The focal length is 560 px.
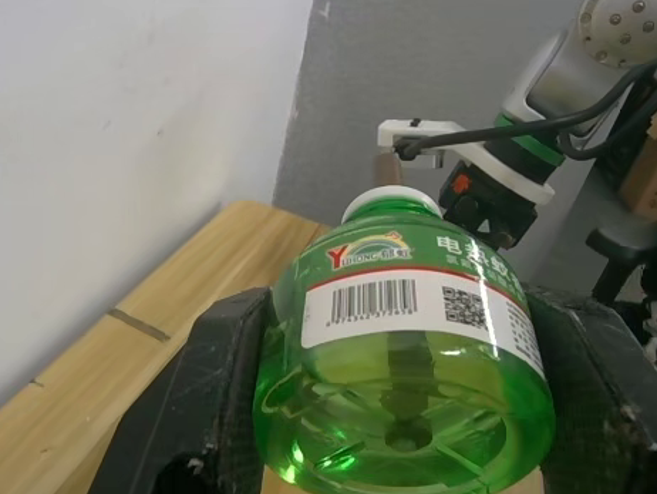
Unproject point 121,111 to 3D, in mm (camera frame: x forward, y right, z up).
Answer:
(338, -122, 80)

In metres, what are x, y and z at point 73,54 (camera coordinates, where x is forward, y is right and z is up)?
(0.282, -0.125, 0.094)

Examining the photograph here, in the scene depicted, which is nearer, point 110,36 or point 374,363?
point 374,363

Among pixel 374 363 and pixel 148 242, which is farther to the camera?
pixel 148 242

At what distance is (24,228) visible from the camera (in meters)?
0.28

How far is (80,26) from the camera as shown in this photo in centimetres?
28.1

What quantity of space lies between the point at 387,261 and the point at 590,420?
0.104ft

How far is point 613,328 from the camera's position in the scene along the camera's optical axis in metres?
0.07

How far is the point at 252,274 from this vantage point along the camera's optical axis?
438mm

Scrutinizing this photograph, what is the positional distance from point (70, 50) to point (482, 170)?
226mm

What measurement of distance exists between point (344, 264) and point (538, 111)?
10.98 inches

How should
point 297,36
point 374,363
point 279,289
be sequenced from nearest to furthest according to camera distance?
1. point 374,363
2. point 279,289
3. point 297,36

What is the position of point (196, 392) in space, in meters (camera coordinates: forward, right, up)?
(0.066, -0.015, -0.017)

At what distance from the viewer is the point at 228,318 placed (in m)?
0.08

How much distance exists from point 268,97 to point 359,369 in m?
0.58

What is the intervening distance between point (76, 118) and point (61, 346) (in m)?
0.14

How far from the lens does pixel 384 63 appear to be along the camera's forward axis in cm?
67.0

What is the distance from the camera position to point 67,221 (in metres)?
0.32

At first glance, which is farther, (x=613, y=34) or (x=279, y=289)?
(x=613, y=34)

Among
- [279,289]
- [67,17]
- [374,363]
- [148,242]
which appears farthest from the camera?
[148,242]

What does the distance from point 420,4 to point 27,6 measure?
0.47m

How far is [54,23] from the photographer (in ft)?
0.86

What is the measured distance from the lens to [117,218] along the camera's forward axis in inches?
14.41
